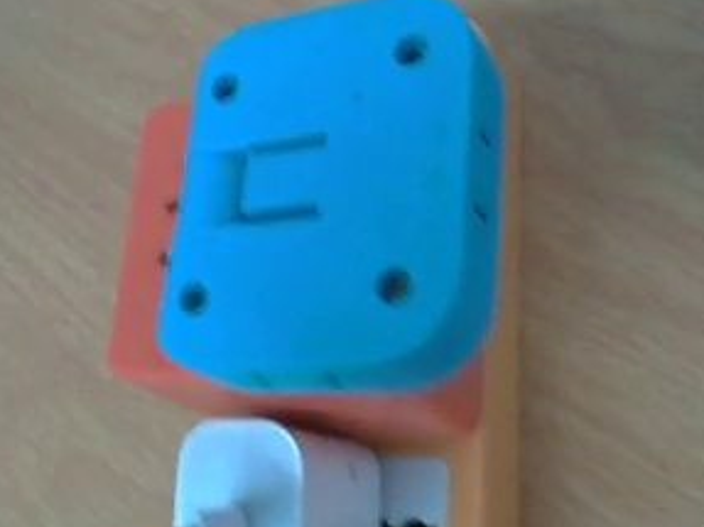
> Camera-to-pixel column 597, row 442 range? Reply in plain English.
I'd estimate 23.5 centimetres.
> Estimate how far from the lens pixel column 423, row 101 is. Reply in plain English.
15.1 centimetres or so.
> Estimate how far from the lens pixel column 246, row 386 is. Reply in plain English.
About 15.5 centimetres from the camera.
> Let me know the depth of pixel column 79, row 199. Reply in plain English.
It's about 31.8 centimetres away.
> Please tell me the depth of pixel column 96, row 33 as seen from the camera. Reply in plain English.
It's 33.7 centimetres away.
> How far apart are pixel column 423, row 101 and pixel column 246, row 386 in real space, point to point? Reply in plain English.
Close to 5.3 centimetres.
